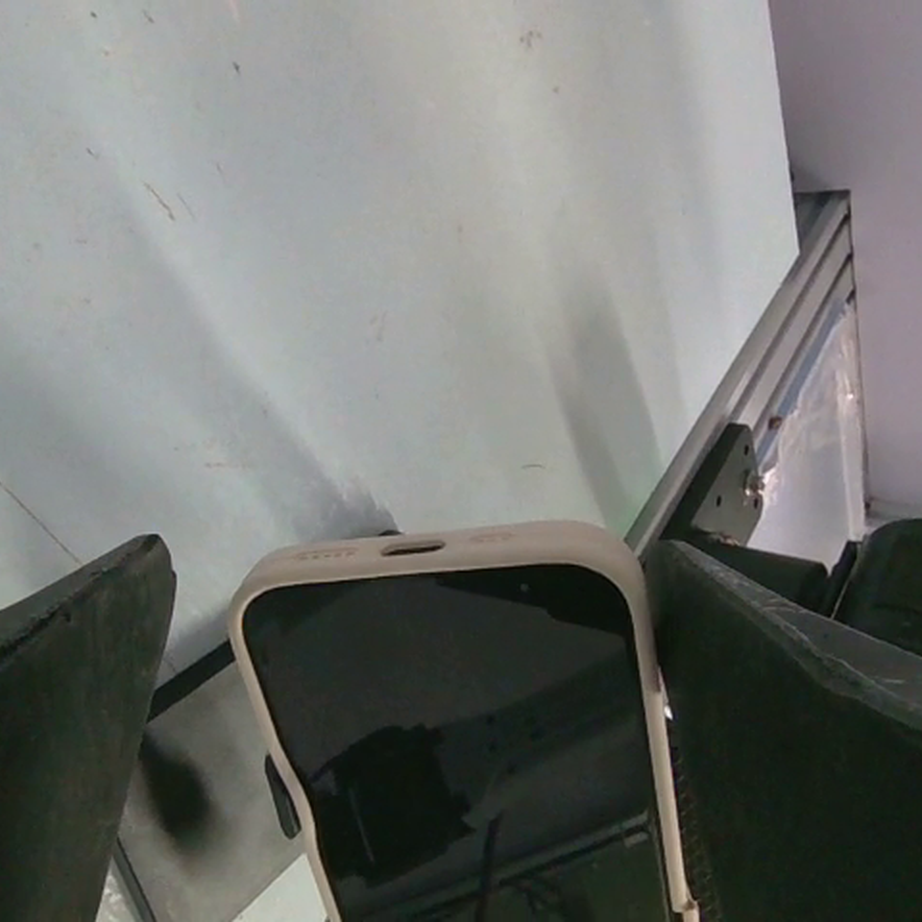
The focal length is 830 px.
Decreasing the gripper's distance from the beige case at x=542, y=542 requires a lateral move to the right.
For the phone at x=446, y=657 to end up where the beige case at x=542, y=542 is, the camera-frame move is 2 cm right, 2 cm up and 1 cm back.
